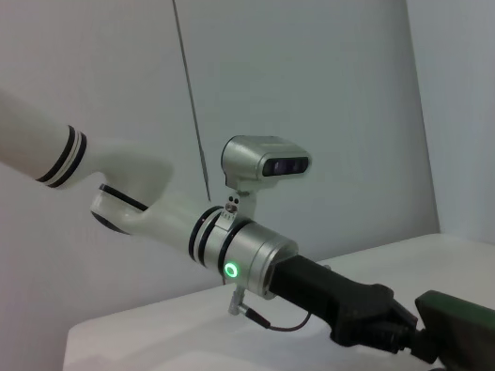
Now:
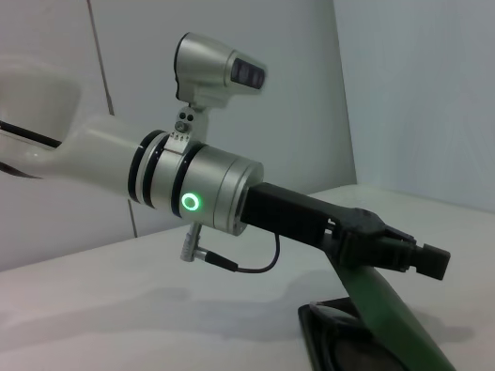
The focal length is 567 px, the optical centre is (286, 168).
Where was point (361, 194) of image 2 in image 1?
[441, 244]
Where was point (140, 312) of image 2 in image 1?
[233, 360]
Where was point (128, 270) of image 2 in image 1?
[218, 317]
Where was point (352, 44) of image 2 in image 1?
[433, 94]
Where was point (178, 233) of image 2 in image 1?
hidden
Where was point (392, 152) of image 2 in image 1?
[477, 201]
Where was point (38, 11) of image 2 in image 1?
[141, 75]
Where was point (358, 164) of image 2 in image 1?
[441, 213]
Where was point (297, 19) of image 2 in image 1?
[377, 71]
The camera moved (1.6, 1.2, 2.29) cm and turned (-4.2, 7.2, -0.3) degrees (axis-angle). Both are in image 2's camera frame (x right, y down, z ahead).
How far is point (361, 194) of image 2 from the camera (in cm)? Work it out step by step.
Match in image 1: (441, 244)
Lens distortion: small
Corrected for the turn = (441, 244) rotated by (4.2, -7.2, 0.3) degrees = (365, 201)
Parallax in y = 201 - 194 = 7 px, too small to triangulate
Depth ~ 90.1 cm
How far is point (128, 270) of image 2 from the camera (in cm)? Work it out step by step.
Match in image 1: (218, 317)
Lens distortion: small
Corrected for the turn = (218, 317) rotated by (4.2, -7.2, 0.3) degrees = (145, 276)
Parallax in x = 145 - 128 = 17 px
Pixels from centre = 145 - 286 = -141 px
Depth = (focal length * move right - pixels from centre * move ahead) / parallax = (567 * 1.6 - (-141) * 2.29) / 17 = (907.2 - (-322.89)) / 17 = 1230.09 / 17 = 72.4 cm
